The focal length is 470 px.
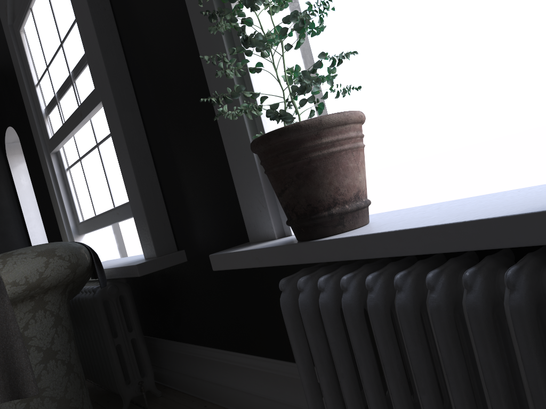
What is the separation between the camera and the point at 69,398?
2.21m

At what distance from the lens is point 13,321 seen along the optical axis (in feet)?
6.00

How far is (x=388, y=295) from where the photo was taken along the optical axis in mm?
1173

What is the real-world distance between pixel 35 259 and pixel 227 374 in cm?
118

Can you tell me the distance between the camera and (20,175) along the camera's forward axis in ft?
18.9

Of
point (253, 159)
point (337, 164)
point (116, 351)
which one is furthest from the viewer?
point (116, 351)

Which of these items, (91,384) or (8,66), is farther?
(8,66)

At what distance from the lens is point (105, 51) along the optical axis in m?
2.65

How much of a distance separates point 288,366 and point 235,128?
109cm

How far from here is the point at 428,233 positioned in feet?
3.57

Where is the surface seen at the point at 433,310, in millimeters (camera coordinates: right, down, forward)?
(345, 208, 1018)

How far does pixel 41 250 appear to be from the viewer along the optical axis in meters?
2.04

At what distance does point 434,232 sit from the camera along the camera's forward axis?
1079 mm

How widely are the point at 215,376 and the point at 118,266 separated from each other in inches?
34.4

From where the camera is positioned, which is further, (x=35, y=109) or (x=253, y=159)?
(x=35, y=109)

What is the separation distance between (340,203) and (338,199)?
1 centimetres

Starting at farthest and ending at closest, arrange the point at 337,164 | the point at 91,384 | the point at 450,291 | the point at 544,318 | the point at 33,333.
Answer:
the point at 91,384 > the point at 33,333 > the point at 337,164 > the point at 450,291 > the point at 544,318

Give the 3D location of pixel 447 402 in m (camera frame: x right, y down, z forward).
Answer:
(0.42, 0.46, 1.15)

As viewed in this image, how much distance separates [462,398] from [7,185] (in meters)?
6.01

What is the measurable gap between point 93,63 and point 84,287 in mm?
1445

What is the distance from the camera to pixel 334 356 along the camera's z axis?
130 cm

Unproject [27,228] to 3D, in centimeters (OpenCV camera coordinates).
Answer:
(-297, 18, 574)

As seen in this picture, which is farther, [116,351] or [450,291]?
[116,351]
